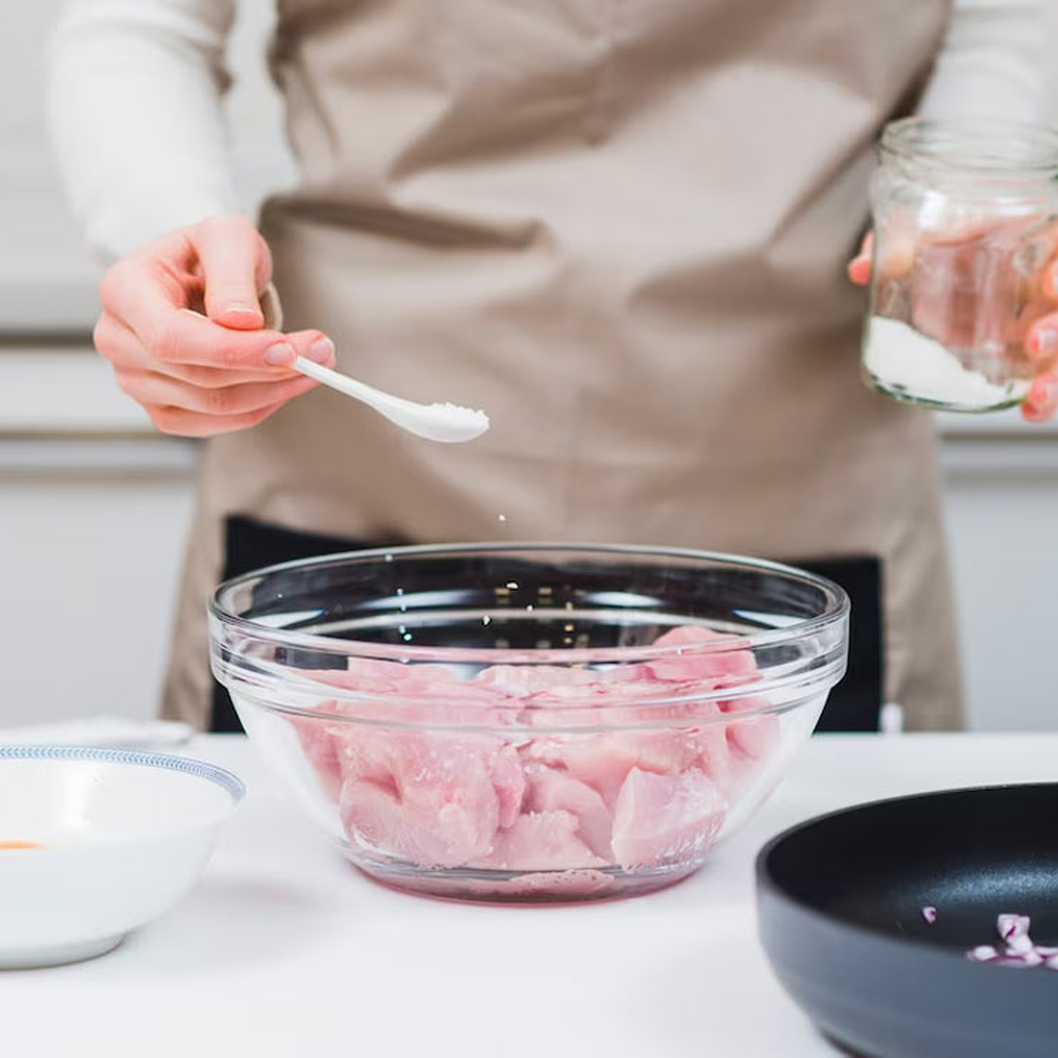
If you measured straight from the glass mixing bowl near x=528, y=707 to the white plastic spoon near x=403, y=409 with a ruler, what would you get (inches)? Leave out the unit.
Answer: 6.0
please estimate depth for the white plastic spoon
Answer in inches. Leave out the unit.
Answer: 37.2
